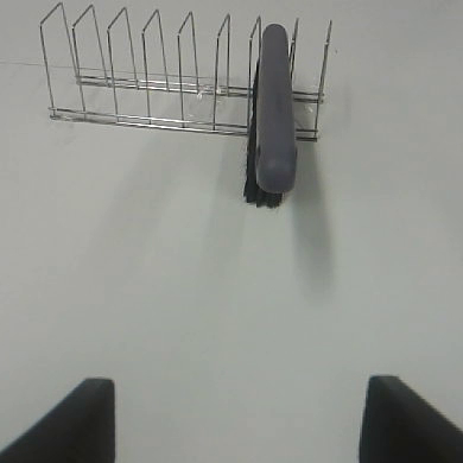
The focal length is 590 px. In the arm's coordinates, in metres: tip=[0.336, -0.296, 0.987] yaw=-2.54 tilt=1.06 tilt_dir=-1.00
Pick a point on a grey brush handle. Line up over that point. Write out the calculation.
Grey brush handle: at (276, 124)
Going straight down, the gripper lands: below the image
Offset right in the image ≈ 0.039 m
Offset up in the image ≈ 0.286 m
Image right, in the arm's axes = (cos(yaw), sin(yaw)) = (cos(-2.54), sin(-2.54)) = (-0.824, -0.566)
Image up, in the arm's axes = (-sin(yaw), cos(yaw)) = (0.566, -0.824)
Move = offset right * image right + offset up * image up = 0.039 * (-0.824, -0.566) + 0.286 * (0.566, -0.824) = (0.130, -0.258) m
New position = tip + move = (0.336, -0.296) + (0.130, -0.258) = (0.466, -0.554) m
Length of the move = sqrt(0.130^2 + (-0.258)^2) = 0.289 m
Lined up to begin with (within 0.02 m)? 0.289 >= 0.02, so no
